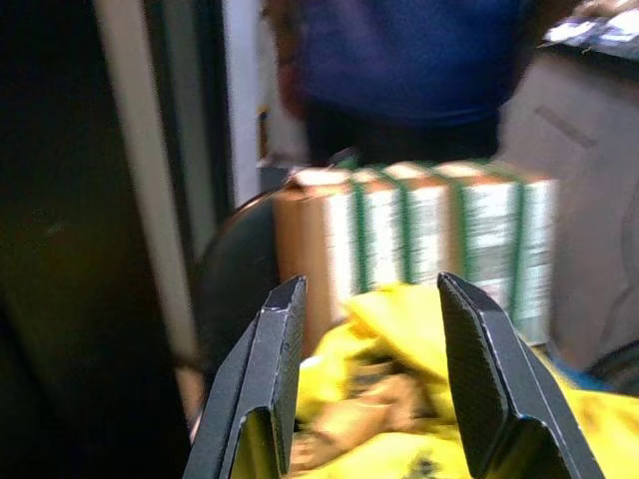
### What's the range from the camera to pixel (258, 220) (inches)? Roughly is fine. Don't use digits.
Fifteen inches.

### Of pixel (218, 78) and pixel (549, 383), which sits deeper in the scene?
Pixel (218, 78).

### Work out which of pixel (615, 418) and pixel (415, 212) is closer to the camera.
Pixel (615, 418).

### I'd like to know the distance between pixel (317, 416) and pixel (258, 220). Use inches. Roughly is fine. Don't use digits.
Seven inches.

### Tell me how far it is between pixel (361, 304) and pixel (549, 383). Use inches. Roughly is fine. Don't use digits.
Ten inches.

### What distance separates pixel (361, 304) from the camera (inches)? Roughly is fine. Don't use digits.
Twelve inches.

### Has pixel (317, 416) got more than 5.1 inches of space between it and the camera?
Yes.

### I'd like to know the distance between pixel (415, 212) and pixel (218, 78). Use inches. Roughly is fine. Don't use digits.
Twenty-five inches.

